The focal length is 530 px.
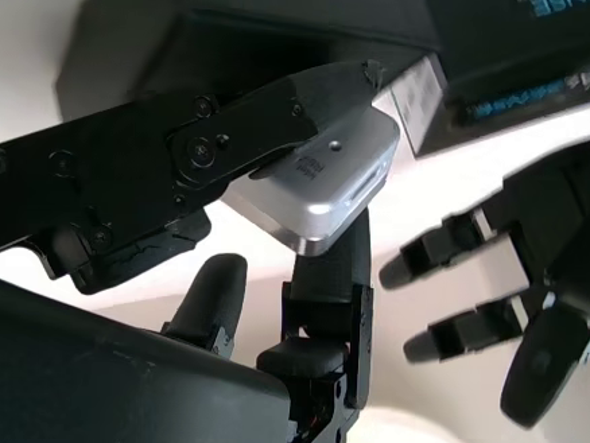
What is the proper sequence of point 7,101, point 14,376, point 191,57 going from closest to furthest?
point 14,376, point 191,57, point 7,101

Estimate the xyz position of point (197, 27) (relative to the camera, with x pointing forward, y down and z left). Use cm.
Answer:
(11.2, -4.1, 2.1)

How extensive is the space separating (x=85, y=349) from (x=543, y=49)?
183 millimetres

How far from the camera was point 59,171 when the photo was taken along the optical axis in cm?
7.8

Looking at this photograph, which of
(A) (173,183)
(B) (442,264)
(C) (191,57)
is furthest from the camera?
(B) (442,264)

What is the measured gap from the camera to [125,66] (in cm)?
13.0

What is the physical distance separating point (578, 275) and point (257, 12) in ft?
0.620

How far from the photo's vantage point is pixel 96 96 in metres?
0.148

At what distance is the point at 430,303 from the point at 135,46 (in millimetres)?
1154

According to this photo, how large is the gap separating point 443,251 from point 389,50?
23.3 cm

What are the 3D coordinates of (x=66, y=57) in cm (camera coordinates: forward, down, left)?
(16.7, -5.3, 7.3)

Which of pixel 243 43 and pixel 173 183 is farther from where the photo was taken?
pixel 243 43

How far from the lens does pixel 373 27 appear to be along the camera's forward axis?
0.143m

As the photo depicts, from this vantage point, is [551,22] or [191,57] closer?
[191,57]

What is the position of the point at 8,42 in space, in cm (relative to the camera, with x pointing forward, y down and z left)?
(15.6, -5.5, 8.7)

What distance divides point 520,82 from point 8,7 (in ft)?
0.582

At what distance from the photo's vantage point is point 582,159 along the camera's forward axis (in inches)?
10.90

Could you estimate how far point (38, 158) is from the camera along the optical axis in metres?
0.076

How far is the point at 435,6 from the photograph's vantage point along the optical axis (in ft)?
0.631

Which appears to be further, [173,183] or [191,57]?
[191,57]

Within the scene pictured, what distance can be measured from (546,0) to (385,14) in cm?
7.6

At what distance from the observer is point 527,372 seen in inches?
9.27

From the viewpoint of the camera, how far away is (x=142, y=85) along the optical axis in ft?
0.420
